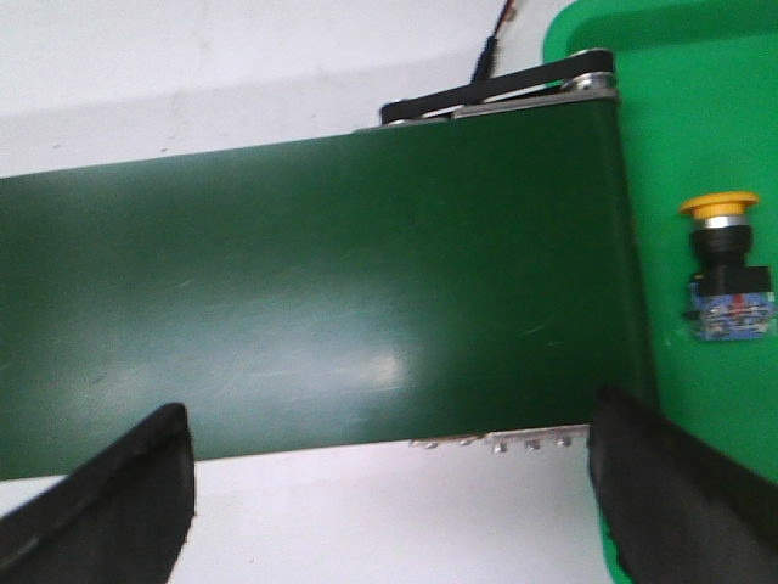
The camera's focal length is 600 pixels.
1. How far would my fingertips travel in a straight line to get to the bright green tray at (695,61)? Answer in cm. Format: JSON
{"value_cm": 34.0}
